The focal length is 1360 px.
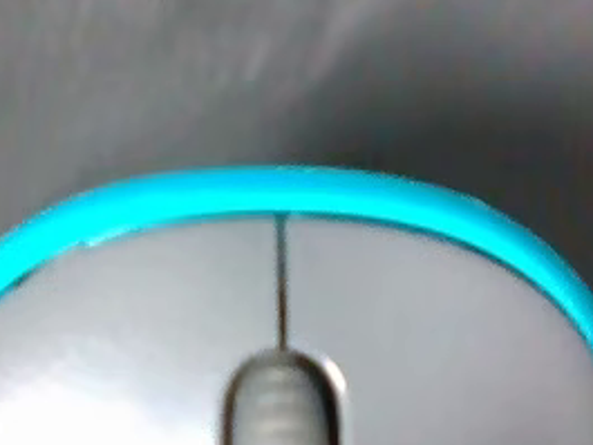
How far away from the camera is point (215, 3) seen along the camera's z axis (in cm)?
17.0

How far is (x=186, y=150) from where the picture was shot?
0.574 feet

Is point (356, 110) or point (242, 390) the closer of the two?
point (242, 390)

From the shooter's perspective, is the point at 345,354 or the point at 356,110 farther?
the point at 356,110

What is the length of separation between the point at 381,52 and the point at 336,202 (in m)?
0.074

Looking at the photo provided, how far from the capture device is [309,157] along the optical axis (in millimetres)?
176

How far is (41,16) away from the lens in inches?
6.65

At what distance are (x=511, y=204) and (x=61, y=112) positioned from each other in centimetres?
5.9

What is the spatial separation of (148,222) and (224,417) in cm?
1.6

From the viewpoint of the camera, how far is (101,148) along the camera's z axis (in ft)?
0.570

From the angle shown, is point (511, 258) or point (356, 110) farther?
point (356, 110)

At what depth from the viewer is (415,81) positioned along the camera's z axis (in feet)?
0.575

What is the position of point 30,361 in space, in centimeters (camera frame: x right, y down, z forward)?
(-2.0, 1.0, 10.0)

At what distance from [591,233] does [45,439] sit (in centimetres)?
10.2

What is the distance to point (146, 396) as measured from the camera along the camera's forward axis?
99 mm

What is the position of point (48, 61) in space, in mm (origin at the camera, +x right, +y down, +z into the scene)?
(-31, -20, 170)

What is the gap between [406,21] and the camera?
0.568 ft

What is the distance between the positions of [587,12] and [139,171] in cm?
5.9

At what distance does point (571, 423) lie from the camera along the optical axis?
0.103 meters

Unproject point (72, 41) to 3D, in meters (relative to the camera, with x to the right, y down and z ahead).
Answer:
(-0.028, -0.023, 0.170)

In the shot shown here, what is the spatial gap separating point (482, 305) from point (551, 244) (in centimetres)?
8.3
